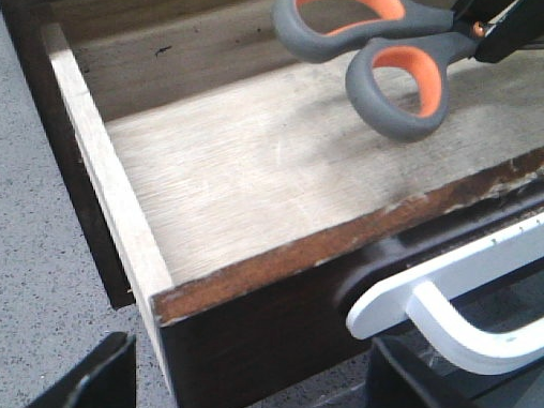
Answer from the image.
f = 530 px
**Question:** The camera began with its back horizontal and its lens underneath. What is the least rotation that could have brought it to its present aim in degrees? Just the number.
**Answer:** 44

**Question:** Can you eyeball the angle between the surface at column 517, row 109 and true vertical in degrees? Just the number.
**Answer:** 86

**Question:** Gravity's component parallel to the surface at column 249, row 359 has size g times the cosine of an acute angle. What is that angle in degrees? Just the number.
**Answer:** 2

